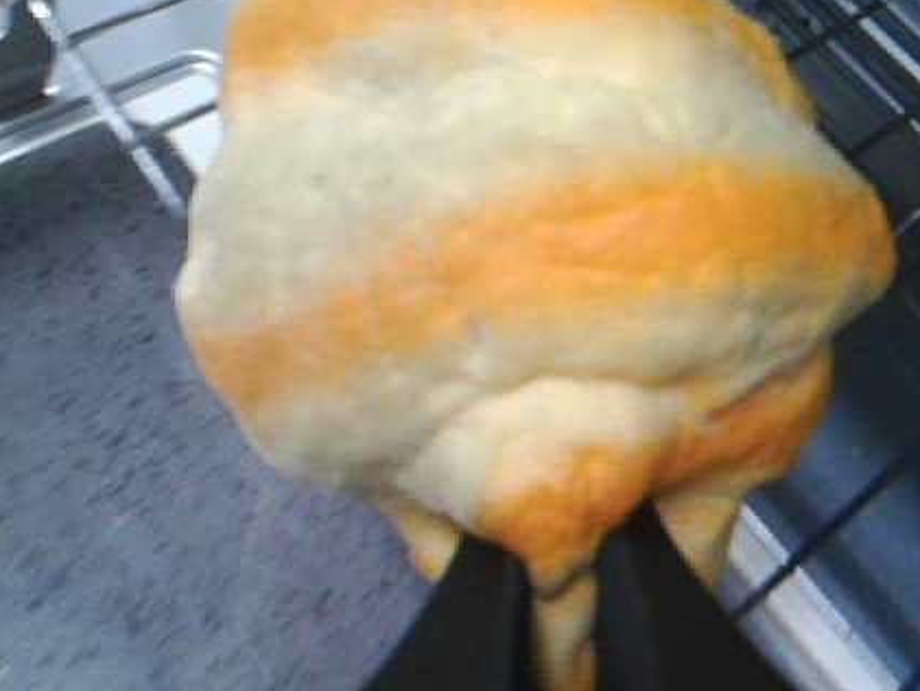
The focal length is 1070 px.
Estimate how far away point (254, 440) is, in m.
0.123
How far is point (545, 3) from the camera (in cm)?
12.1
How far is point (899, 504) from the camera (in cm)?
24.2
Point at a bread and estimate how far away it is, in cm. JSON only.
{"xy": [534, 252], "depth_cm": 11.1}
